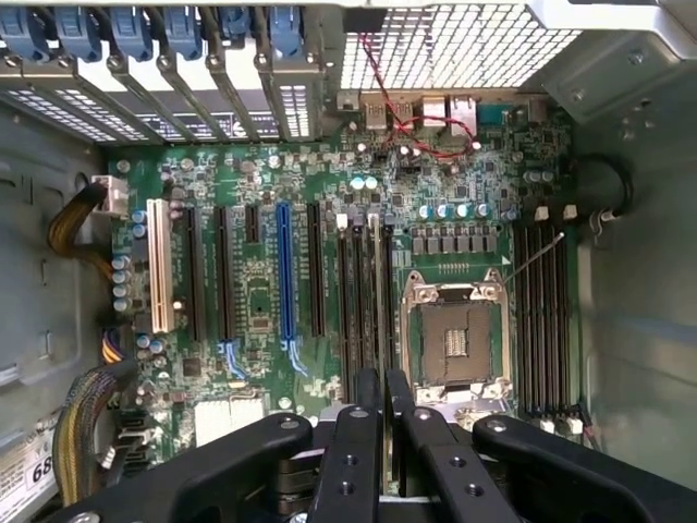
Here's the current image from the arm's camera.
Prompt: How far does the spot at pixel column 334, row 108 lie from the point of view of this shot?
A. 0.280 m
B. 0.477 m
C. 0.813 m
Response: A. 0.280 m

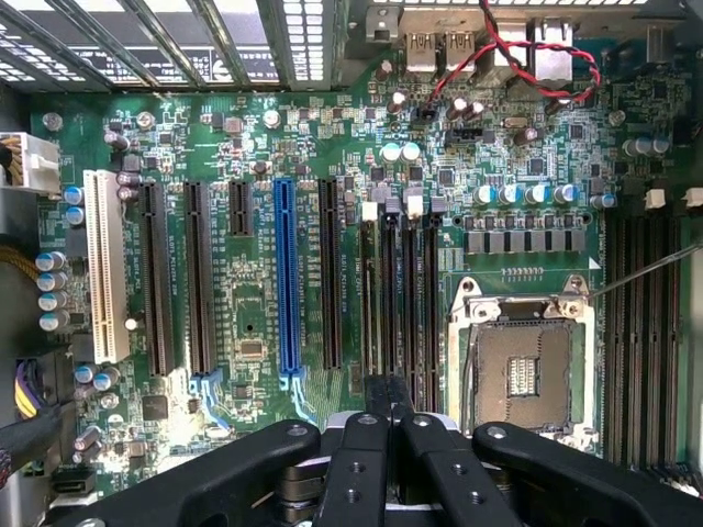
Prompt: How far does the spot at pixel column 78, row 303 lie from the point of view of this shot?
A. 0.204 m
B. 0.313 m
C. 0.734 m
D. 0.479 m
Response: A. 0.204 m

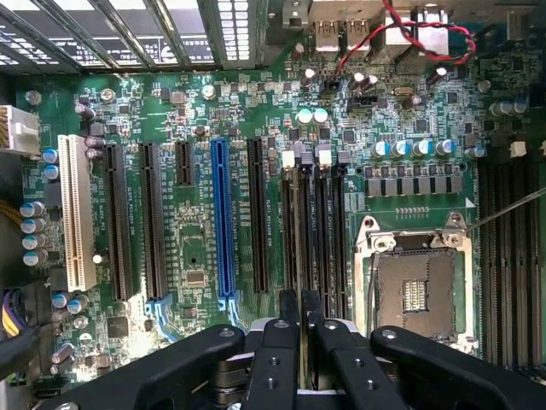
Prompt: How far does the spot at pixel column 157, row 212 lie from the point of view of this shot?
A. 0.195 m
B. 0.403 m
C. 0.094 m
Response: A. 0.195 m

